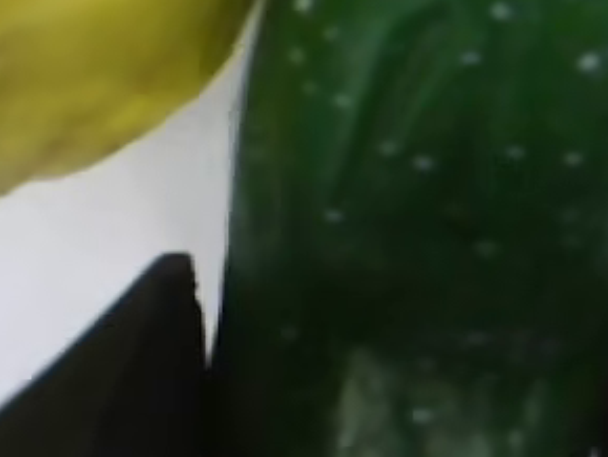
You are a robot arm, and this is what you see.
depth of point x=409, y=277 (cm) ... 8.9
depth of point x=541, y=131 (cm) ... 8.2
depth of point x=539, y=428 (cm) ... 9.6
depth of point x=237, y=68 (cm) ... 12.9
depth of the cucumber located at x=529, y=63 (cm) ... 8.0
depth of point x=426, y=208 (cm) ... 8.6
